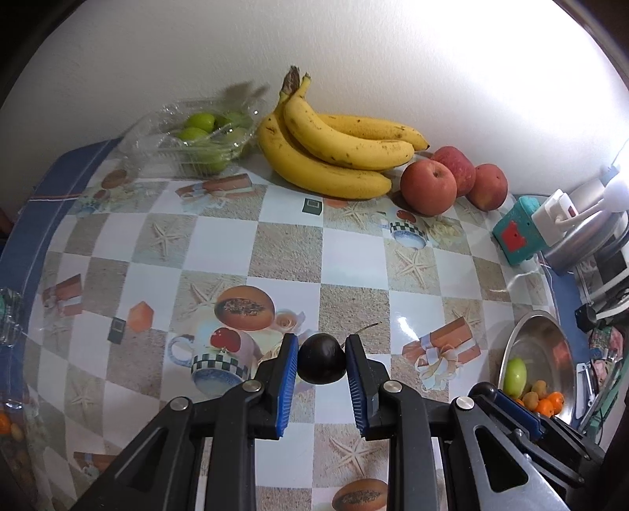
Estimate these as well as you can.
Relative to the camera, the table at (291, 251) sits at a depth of 23.1 centimeters.
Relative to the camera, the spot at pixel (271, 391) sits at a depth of 7.8 centimeters.
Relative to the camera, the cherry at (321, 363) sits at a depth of 11.6 centimeters.
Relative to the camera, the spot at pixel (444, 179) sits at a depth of 24.7 centimeters.
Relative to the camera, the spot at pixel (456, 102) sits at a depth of 25.8 centimeters.
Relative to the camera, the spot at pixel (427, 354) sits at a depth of 21.0 centimeters.
